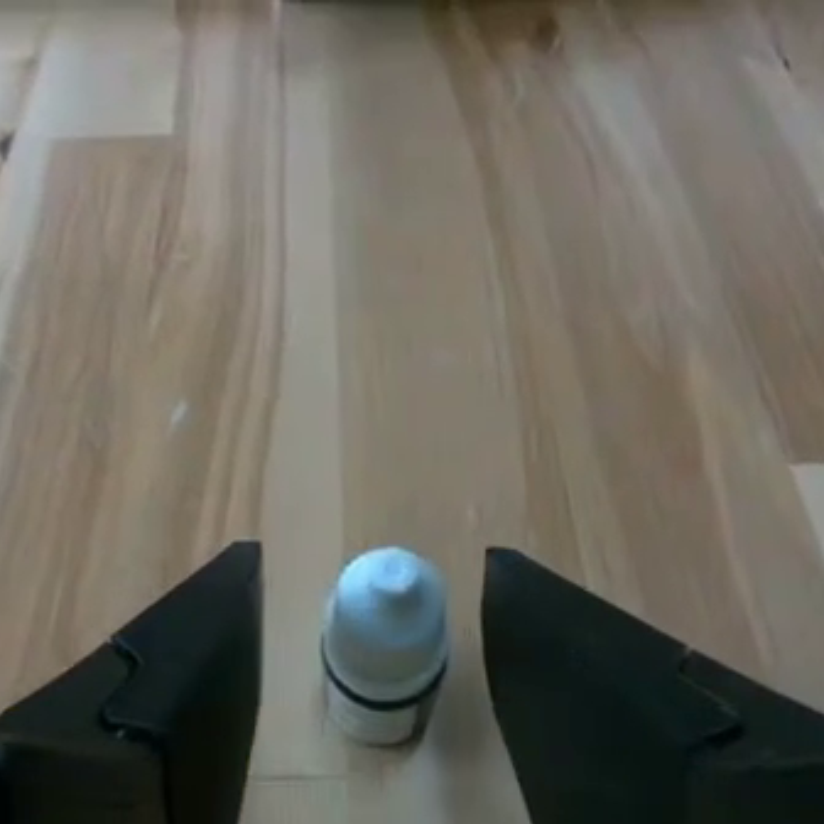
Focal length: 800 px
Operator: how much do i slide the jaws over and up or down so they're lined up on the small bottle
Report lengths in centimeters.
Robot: left by 0.1 cm, down by 0.2 cm
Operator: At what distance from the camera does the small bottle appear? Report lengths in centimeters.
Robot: approx. 10.1 cm
